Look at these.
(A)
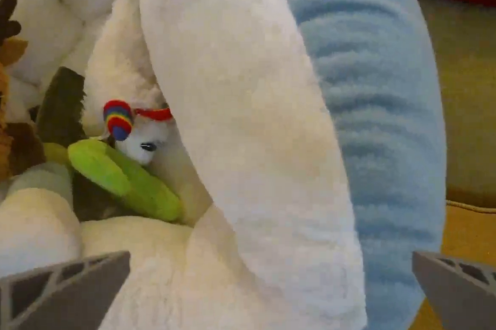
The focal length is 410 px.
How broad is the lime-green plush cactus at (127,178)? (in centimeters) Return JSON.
{"value_cm": 3.4}
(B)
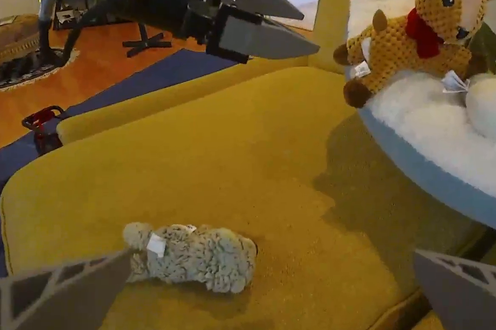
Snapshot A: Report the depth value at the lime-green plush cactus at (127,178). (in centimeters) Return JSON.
{"value_cm": 32.6}
